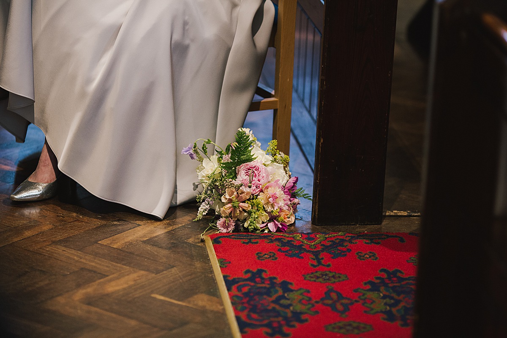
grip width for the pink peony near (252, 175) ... 9 centimeters.
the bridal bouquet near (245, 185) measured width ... 32 centimeters.
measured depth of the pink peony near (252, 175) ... 228 centimeters.
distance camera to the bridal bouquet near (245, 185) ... 226 centimeters.
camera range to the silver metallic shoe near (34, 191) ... 244 centimeters.
